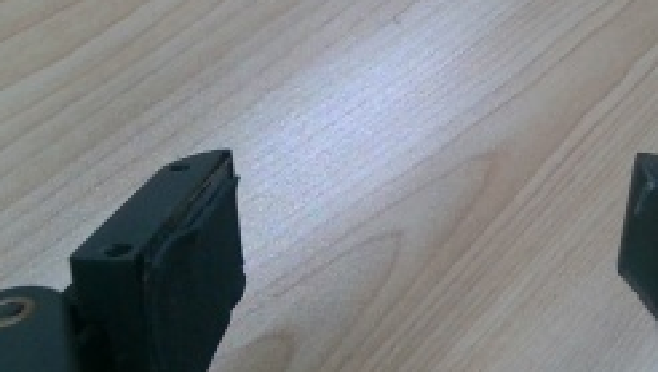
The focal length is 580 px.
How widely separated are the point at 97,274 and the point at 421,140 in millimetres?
114

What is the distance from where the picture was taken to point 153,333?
0.07 metres

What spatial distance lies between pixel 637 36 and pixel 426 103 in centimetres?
8.7

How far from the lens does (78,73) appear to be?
170mm

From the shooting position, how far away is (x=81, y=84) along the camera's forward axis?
16.8 cm

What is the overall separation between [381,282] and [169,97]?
0.08 meters

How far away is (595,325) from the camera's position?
0.498ft

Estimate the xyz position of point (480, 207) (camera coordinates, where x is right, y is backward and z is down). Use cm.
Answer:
(4.4, -16.3, 0.6)

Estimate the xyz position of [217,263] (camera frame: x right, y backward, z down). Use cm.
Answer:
(-1.8, -9.6, 1.3)

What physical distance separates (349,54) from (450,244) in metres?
0.07

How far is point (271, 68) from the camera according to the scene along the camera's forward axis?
17.6cm

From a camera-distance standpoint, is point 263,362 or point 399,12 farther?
point 399,12

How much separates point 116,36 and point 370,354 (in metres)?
0.12

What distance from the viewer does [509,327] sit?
150 millimetres

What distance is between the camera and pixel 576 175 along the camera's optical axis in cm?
17.0

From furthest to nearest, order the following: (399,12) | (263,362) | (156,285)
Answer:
1. (399,12)
2. (263,362)
3. (156,285)

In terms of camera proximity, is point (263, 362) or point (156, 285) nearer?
point (156, 285)

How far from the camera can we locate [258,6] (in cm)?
18.5

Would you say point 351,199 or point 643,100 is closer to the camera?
point 351,199

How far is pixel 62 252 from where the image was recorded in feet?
0.49

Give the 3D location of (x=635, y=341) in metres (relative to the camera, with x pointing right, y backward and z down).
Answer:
(0.085, -0.151, 0.043)

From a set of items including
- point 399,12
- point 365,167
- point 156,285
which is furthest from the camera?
point 399,12

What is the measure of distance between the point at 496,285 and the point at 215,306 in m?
0.09
